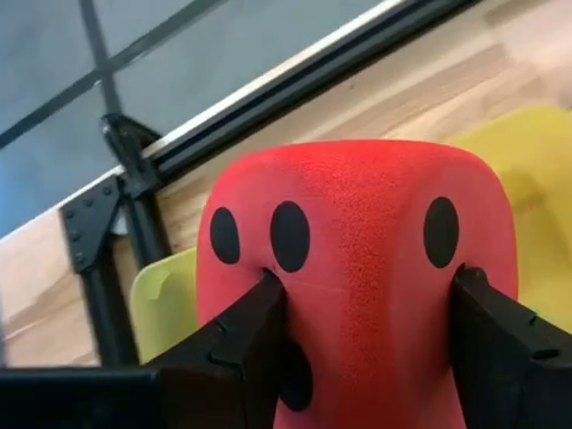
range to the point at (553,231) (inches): 8
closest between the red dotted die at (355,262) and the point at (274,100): red dotted die at (355,262)
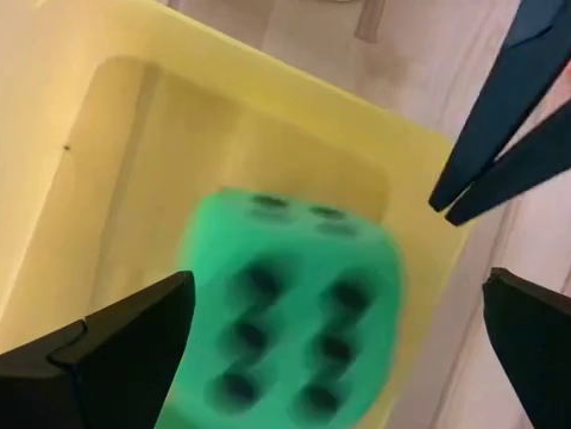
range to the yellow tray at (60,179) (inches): 8
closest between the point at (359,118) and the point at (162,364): point at (162,364)
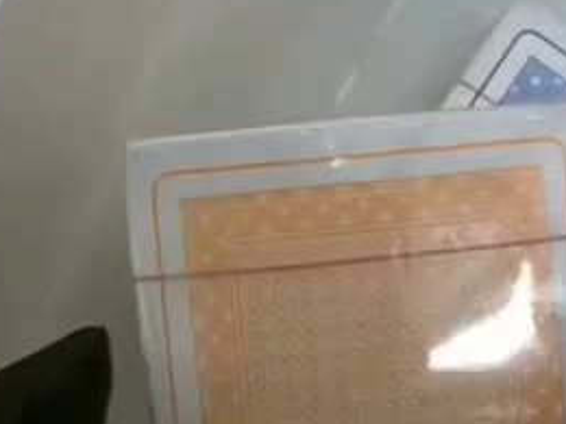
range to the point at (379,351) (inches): 4
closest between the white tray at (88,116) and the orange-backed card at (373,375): orange-backed card
